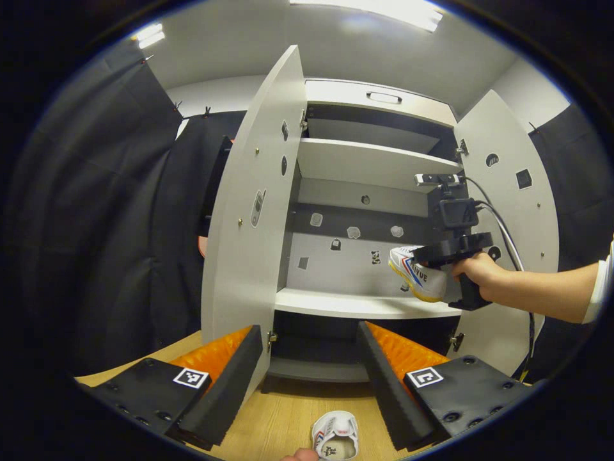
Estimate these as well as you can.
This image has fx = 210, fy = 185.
Q1. Which sits further from the lens, point (303,271) or the shoe cabinet at (362,159)?
A1. point (303,271)

Q2. Guess how far point (208,282) is from the lens. Answer in cm.
A2. 16.1 centimetres

Q3. Range to point (318,173) (cm)?
A3. 68.2 centimetres

Q4. Tell me by how much point (213,111) is farther from the camera than point (414,155). Answer in cm.
A4. 59.7 centimetres

Q5. I'd like the distance from the camera to point (364,122). Answer in cm.
A5. 57.6 centimetres

